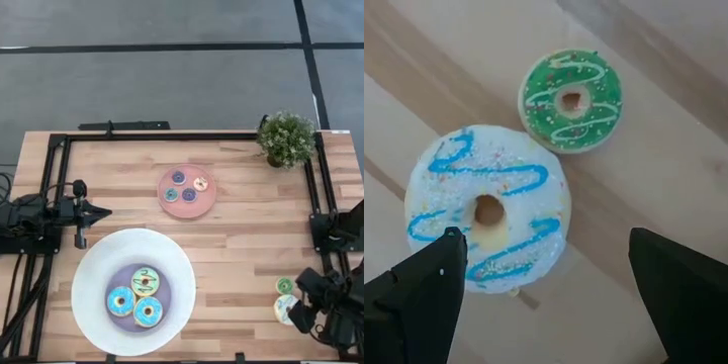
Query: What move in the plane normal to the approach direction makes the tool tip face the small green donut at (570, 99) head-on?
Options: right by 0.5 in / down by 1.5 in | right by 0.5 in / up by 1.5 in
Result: right by 0.5 in / up by 1.5 in
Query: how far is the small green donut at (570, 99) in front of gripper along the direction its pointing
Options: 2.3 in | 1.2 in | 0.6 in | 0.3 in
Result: 2.3 in
